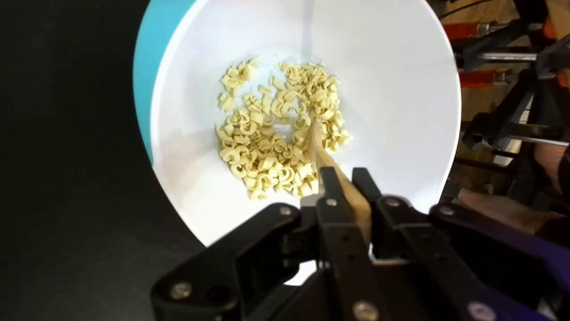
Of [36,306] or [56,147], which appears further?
[36,306]

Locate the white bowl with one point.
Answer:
[401, 89]

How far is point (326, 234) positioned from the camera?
0.101m

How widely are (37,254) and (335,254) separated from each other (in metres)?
0.398

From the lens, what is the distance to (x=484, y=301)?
7.1cm

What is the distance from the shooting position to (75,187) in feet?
1.169

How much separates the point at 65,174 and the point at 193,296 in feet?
1.125

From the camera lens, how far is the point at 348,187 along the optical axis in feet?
0.487

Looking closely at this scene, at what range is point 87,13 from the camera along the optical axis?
324 millimetres

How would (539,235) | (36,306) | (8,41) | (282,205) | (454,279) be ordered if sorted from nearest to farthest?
(454,279) → (282,205) → (8,41) → (36,306) → (539,235)

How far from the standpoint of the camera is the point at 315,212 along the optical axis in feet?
0.423

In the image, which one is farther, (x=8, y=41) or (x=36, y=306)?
(x=36, y=306)

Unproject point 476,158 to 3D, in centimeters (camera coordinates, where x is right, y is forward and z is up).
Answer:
(97.8, 169.2, 1.6)

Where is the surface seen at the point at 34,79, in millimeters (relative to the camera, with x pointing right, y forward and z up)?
(-247, 321, 81)

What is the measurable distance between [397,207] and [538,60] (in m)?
0.218

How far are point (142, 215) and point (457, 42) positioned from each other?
390mm

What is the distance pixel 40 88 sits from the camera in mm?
324

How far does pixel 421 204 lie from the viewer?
0.260 metres
